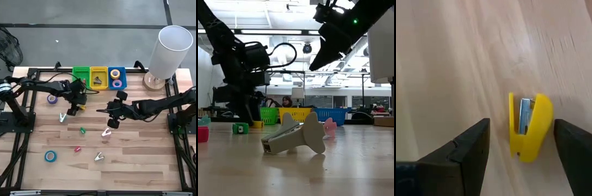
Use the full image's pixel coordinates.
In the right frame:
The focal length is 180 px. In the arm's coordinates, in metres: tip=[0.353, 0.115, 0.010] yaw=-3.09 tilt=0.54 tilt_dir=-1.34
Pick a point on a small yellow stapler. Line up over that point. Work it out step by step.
Small yellow stapler: at (531, 128)
Spot straight below the gripper: (524, 130)
Offset right in the image ≈ 0.004 m
Offset up in the image ≈ 0.001 m
Image right, in the arm's axes = (cos(yaw), sin(yaw)) = (cos(-3.09), sin(-3.09)) = (-0.999, -0.052)
Image up, in the arm's axes = (-sin(yaw), cos(yaw)) = (0.052, -0.999)
Move = offset right × image right + offset up × image up = 0.004 × (-0.999, -0.052) + 0.001 × (0.052, -0.999) = (-0.004, -0.001) m
New position = tip + move = (0.353, 0.115) + (-0.004, -0.001) = (0.349, 0.114) m
Distance to move = √((-0.004)² + (-0.001)²) = 0.004 m
Lined up before moving (within 0.02 m)? 0.004 < 0.02, so yes
